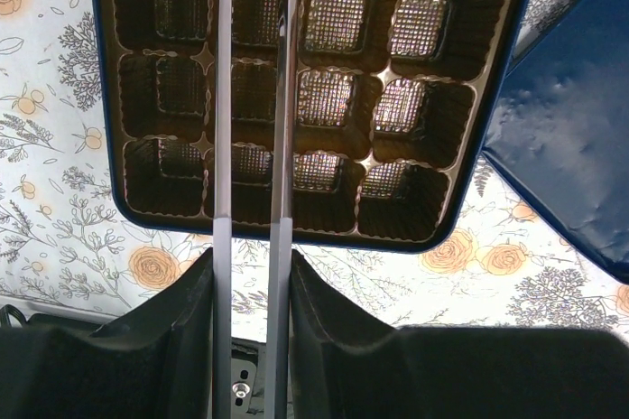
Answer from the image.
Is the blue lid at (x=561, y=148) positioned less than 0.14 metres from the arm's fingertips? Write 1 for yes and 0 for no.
0

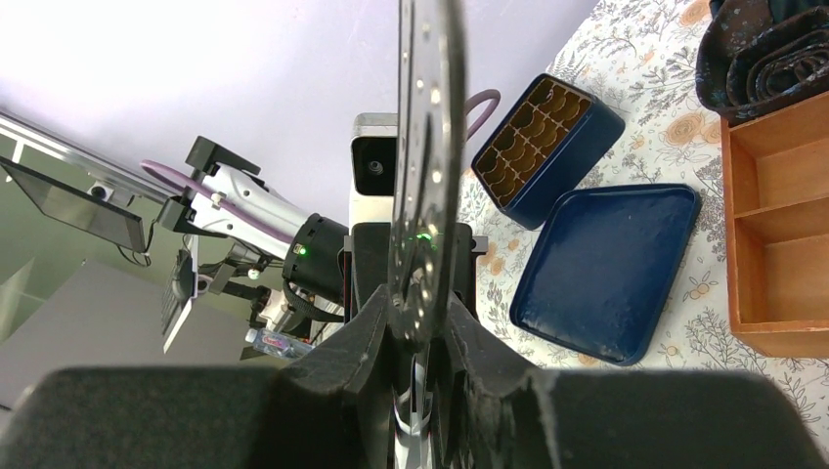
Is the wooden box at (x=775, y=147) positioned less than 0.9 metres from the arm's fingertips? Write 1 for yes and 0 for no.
1

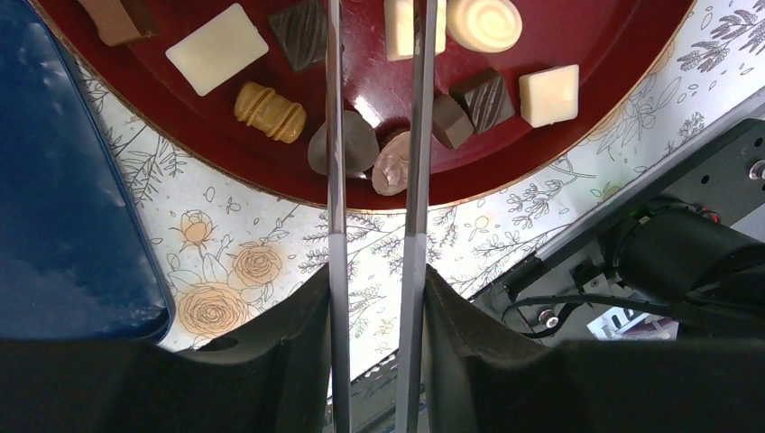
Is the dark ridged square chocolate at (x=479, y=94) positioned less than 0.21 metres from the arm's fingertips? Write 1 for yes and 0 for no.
1

